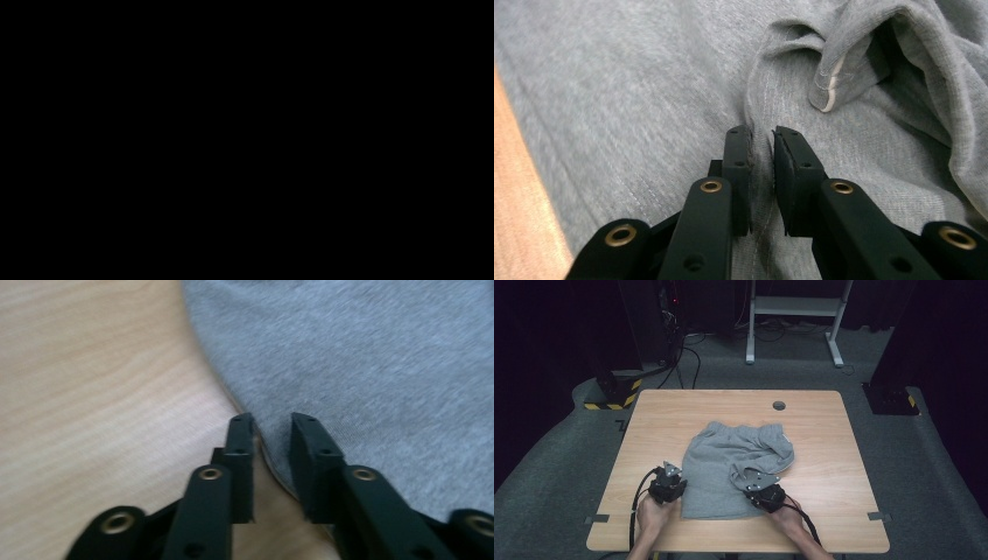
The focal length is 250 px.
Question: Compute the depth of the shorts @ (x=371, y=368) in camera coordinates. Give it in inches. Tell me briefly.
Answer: 4.5 in or so.

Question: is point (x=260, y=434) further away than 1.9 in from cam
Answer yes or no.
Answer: yes

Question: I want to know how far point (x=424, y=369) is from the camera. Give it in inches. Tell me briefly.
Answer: About 4.4 in from the camera.

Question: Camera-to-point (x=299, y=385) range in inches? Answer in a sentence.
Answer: It's 4.4 in away.

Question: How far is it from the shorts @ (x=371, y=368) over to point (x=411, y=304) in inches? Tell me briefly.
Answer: Roughly 1.9 in.

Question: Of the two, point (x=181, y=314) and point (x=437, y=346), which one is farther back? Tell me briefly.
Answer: Looks like point (x=181, y=314).

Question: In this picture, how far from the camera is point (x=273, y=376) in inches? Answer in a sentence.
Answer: It's about 4.5 in away.

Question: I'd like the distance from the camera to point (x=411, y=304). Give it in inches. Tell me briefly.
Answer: About 5.1 in.

